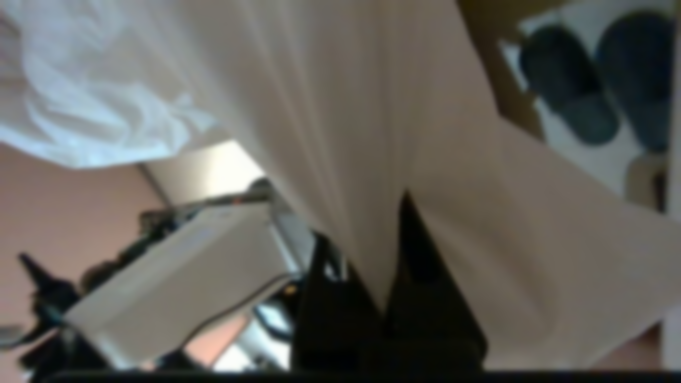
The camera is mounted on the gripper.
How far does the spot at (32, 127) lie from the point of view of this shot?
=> approx. 0.430 m
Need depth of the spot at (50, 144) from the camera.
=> approx. 0.434 m
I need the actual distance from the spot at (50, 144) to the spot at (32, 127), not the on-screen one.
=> approx. 0.029 m
